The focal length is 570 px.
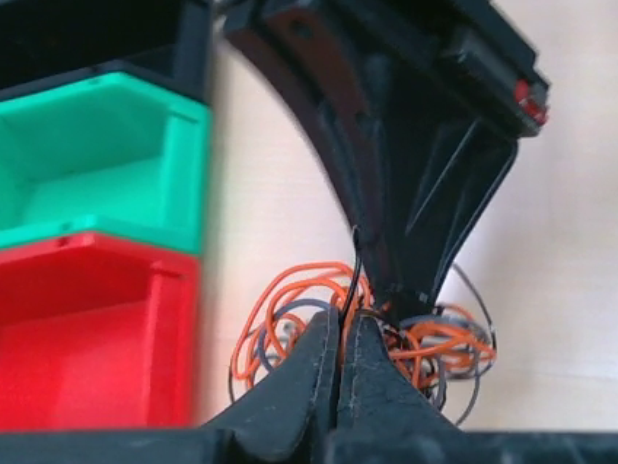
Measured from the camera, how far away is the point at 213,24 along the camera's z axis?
471 mm

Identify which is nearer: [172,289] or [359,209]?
[359,209]

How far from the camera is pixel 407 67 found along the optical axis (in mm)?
174

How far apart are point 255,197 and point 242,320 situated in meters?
0.092

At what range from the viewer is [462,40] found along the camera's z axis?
0.559 ft

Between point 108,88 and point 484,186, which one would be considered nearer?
point 484,186

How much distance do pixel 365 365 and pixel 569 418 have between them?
224mm

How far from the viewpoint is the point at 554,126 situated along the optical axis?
0.362 metres

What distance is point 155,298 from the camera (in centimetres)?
34.0

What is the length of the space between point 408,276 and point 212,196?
0.838 ft

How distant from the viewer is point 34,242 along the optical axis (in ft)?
1.126

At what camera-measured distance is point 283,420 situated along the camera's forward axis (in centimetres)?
8.0

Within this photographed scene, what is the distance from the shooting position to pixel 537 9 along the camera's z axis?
1.356ft

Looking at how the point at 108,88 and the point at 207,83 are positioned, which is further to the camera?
the point at 207,83

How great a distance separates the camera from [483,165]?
7.93 inches

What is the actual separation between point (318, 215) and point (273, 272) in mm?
49

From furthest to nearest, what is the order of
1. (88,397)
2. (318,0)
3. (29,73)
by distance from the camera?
(29,73) → (88,397) → (318,0)

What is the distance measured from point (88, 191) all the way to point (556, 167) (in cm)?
34.5

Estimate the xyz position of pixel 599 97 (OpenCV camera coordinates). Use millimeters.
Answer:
(191, -89, 361)

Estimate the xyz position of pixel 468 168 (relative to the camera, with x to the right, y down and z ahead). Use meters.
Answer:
(0.057, -0.023, 0.201)

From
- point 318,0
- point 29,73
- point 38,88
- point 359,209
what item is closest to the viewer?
point 318,0

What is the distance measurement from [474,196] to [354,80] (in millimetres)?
65

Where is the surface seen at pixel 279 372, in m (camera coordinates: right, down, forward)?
(-0.005, 0.025, 0.101)
